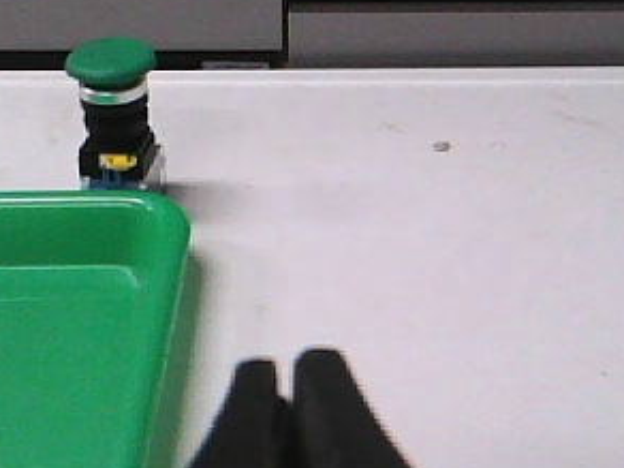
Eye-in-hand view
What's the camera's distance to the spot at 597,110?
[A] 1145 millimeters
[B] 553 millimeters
[B] 553 millimeters
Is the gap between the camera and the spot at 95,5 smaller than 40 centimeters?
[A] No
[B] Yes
[A] No
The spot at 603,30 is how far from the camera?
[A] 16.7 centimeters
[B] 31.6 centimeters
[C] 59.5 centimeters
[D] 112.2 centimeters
[C] 59.5 centimeters
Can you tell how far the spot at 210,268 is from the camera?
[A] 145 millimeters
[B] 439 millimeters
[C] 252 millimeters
[B] 439 millimeters
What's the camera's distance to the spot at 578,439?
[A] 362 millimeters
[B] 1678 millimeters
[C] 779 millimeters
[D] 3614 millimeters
[A] 362 millimeters
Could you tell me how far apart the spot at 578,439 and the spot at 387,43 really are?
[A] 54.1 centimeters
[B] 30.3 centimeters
[B] 30.3 centimeters
